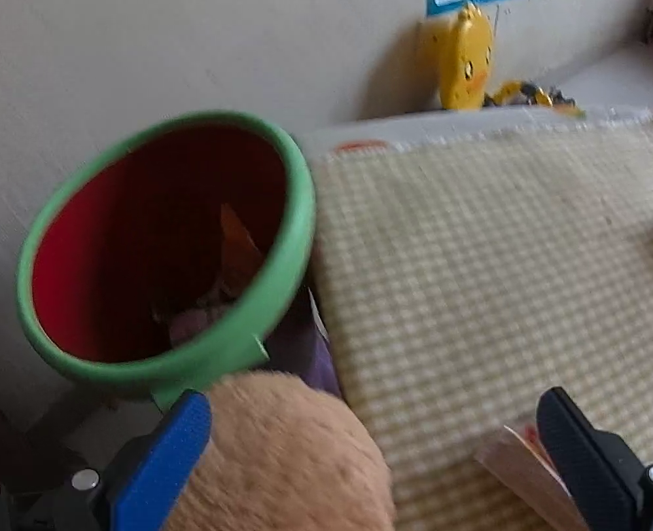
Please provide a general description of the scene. A surface covered with a beige and white checked cloth stands near a pale wall, with a yellow figure bearing a face at the back. To the left is an open container with a green rim and a red interior, holding a few items. A fuzzy tan object and the two gripper jaws appear in the foreground.
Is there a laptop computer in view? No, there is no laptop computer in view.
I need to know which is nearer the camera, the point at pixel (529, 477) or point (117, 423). Looks like the point at pixel (529, 477).
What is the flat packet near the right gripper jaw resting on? The checked cloth
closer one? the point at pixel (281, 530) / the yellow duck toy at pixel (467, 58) Closer: the point at pixel (281, 530)
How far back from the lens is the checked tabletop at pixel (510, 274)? It's roughly 0.251 meters from the lens.
